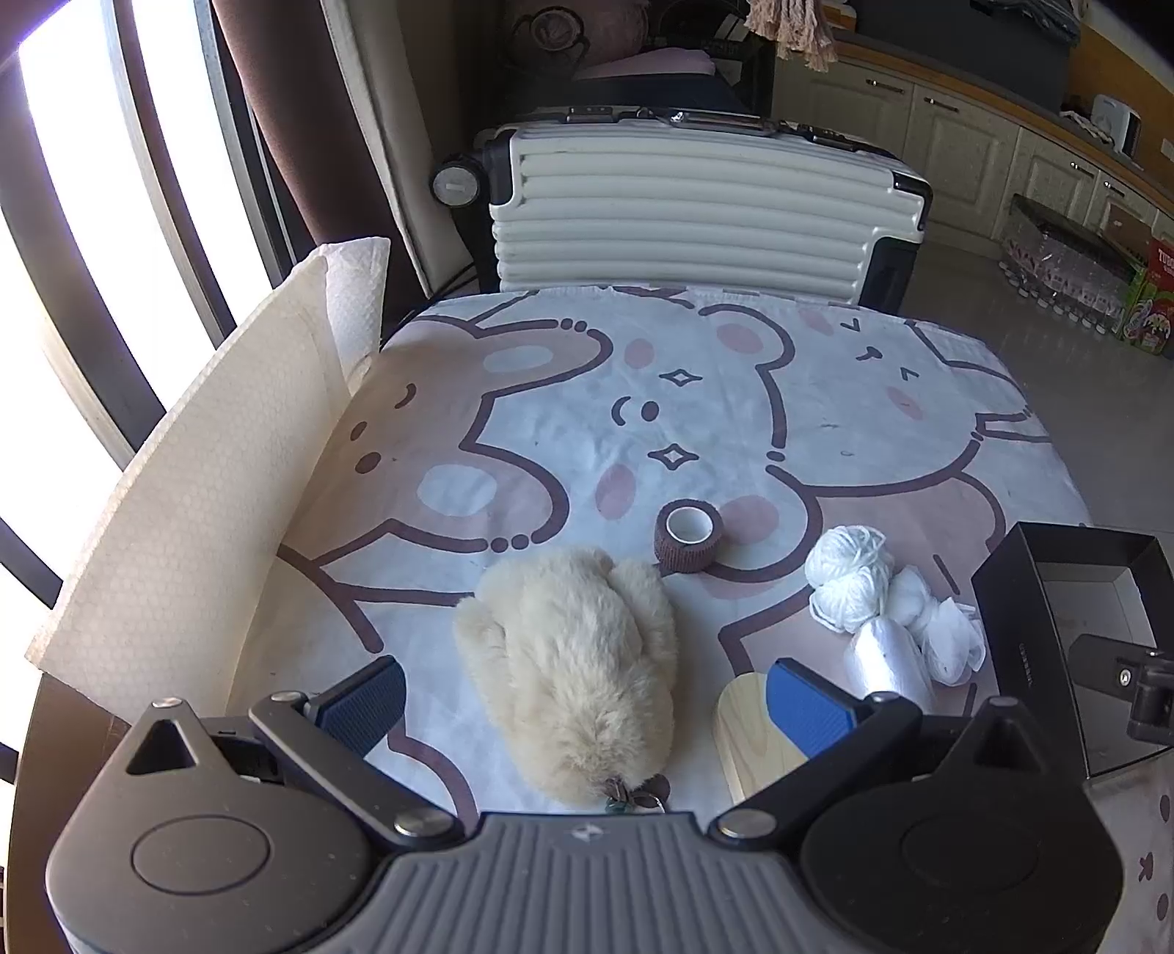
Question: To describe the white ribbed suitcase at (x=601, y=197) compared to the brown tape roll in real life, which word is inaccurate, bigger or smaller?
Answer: Smaller

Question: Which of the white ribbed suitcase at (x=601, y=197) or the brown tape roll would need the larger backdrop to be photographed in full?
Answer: The white ribbed suitcase

